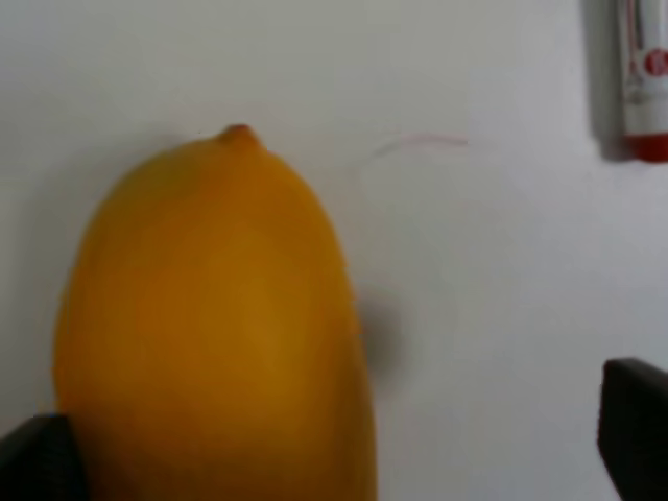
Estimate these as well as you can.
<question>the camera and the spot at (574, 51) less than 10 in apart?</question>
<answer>yes</answer>
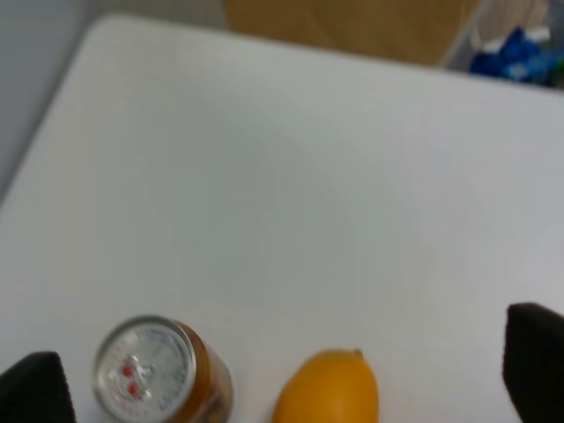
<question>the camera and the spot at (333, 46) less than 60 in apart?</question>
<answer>yes</answer>
